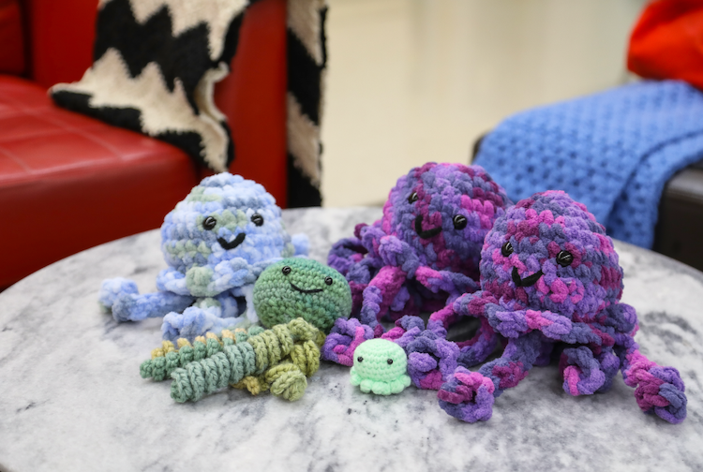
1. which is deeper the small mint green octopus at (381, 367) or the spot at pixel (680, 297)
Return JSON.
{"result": "spot at pixel (680, 297)"}
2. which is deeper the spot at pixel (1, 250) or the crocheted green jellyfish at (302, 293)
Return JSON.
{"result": "spot at pixel (1, 250)"}
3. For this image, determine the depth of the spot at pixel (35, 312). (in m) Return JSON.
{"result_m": 0.833}
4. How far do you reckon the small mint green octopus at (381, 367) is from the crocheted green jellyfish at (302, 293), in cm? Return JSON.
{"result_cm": 8.9}
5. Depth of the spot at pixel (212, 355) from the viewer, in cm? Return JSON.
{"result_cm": 73.0}
